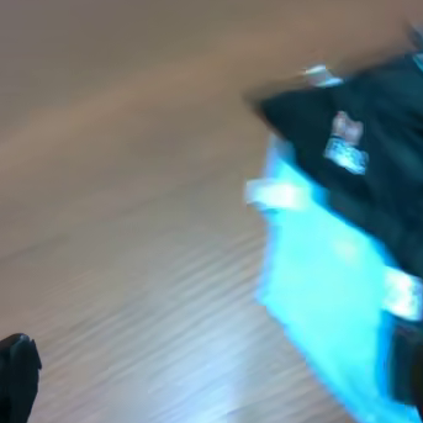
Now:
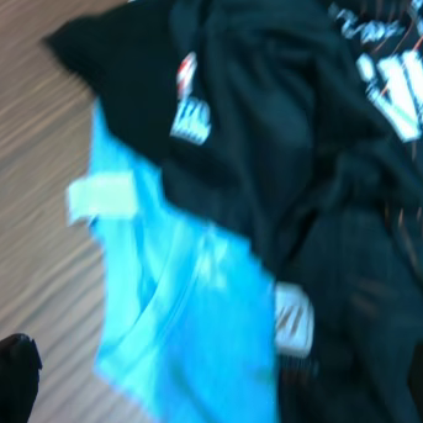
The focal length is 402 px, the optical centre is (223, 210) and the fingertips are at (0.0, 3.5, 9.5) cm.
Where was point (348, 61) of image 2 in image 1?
out of view
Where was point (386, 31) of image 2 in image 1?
out of view
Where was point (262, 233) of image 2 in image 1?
[394, 234]
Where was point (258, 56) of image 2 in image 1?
[400, 126]
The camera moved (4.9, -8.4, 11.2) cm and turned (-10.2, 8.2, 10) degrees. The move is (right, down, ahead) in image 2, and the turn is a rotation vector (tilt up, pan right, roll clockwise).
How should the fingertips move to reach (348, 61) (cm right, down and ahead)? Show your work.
Same point in image 1: out of view, so can't triangulate
Estimated depth ≈ 23.3 cm
Right of the camera = (x - centre x) · depth / focal length = (348 - 223) · 23.3 / 402 = 7.2 cm
Down from the camera = (y - centre y) · depth / focal length = (61 - 210) · 23.3 / 402 = -8.6 cm
Offset = (right, down, depth) - fingertips = (7.2, -8.6, 23.3) - (0.0, 3.5, 9.5) = (7.2, -12.1, 13.8) cm
If I closed now, would that point be between the fingertips? no
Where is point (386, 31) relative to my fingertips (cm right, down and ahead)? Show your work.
Same point in image 1: out of view, so can't triangulate
Estimated depth ≈ 24.1 cm
Right of the camera ≈ 9.9 cm
Down from the camera ≈ -10.9 cm
Offset = (right, down, depth) - fingertips = (9.9, -10.9, 24.1) - (0.0, 3.5, 9.5) = (9.9, -14.4, 14.6) cm
If I closed now, would that point be between the fingertips? no
